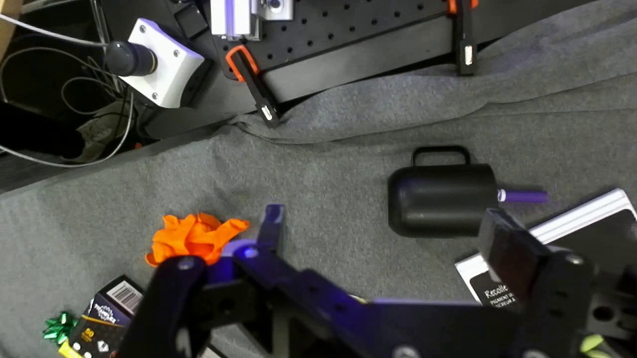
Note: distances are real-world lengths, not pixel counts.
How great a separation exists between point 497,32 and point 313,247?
34.6 cm

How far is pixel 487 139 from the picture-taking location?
1.428ft

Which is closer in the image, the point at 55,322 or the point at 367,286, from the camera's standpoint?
the point at 367,286

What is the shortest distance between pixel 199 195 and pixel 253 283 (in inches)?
17.42

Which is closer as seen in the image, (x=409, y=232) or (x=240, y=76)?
(x=409, y=232)

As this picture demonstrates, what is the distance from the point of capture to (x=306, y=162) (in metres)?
0.48

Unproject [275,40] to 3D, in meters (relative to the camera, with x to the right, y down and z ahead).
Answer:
(-0.052, -0.172, 0.445)

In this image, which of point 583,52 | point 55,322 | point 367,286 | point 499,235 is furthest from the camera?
point 55,322

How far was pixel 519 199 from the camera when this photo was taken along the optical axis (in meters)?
0.42

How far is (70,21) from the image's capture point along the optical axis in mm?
1332

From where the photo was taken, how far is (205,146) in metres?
0.50

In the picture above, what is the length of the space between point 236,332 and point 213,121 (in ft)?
1.04

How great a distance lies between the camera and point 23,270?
2.044 ft

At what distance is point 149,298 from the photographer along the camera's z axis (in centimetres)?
9.5

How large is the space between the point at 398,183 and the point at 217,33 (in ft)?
0.86

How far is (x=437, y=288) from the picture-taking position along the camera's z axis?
0.49 metres

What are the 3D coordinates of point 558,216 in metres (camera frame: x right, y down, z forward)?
(0.281, 0.042, 0.428)
